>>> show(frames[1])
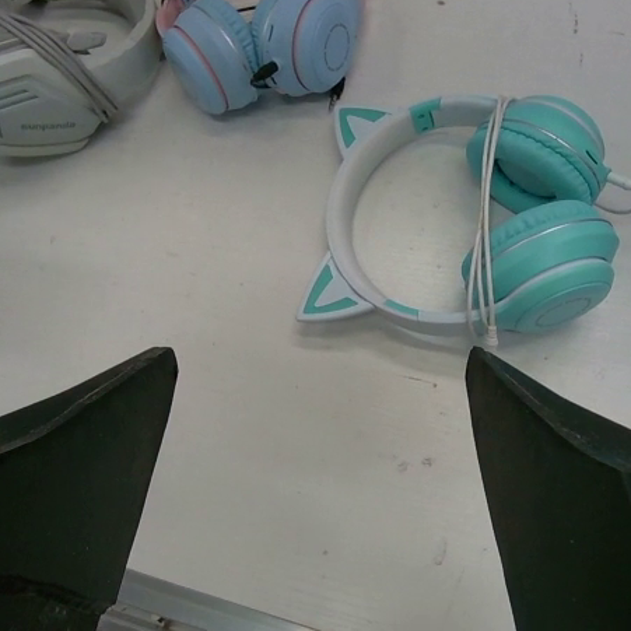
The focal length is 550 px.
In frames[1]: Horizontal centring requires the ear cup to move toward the right.
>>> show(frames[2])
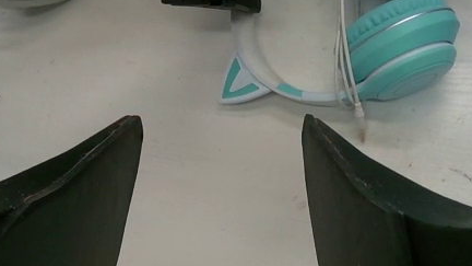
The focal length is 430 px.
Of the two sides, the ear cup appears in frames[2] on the right.
